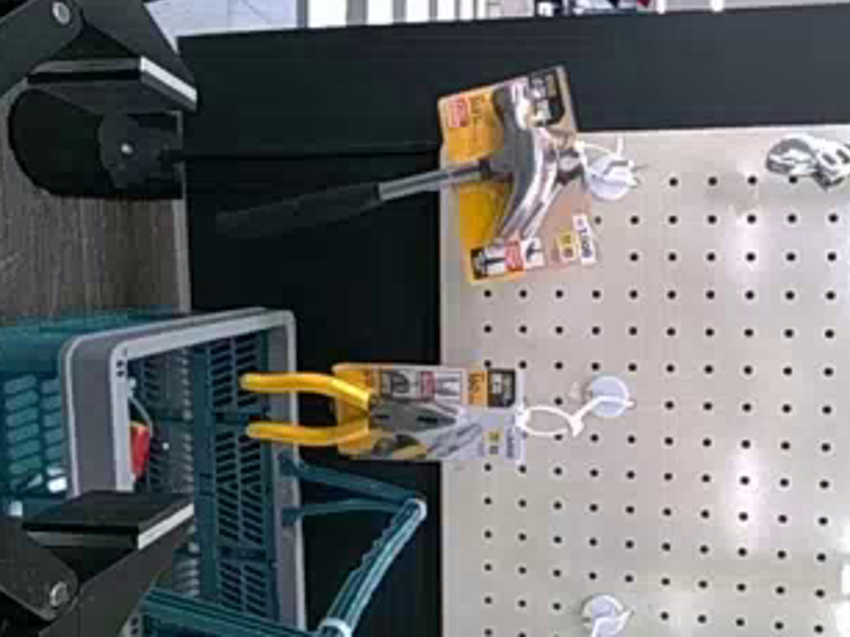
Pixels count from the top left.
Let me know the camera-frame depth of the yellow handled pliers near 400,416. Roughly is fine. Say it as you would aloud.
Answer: Four hundred twenty millimetres.
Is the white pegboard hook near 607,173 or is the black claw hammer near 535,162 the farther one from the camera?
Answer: The white pegboard hook.
